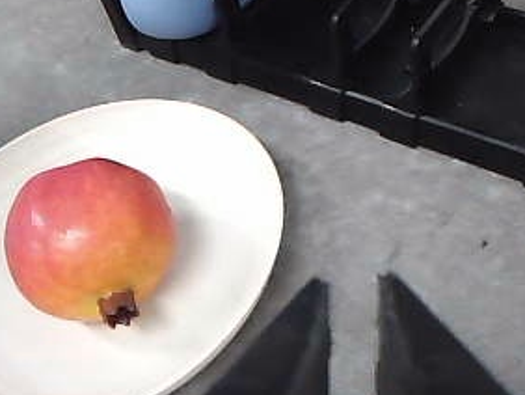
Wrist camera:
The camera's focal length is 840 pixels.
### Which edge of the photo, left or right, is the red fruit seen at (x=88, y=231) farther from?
right

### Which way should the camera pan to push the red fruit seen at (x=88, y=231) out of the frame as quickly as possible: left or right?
right

